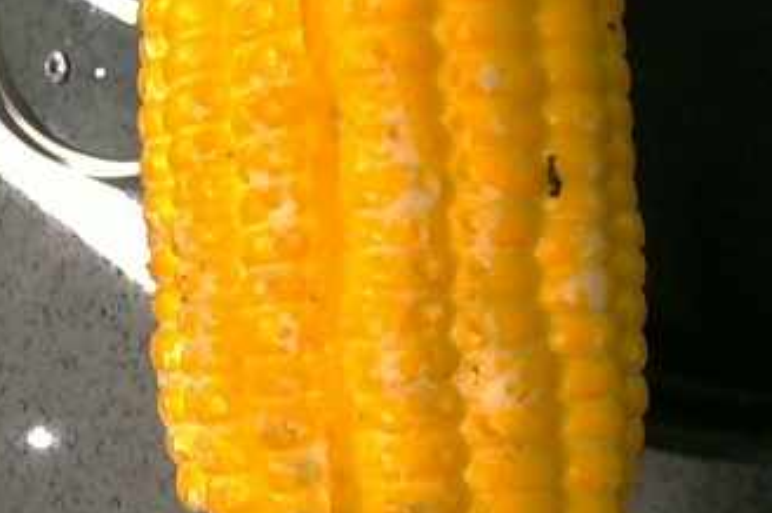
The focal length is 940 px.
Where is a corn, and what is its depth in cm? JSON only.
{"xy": [389, 257], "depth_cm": 7.3}
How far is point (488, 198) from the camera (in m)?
0.07
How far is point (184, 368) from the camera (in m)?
0.08
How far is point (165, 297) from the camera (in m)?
0.08
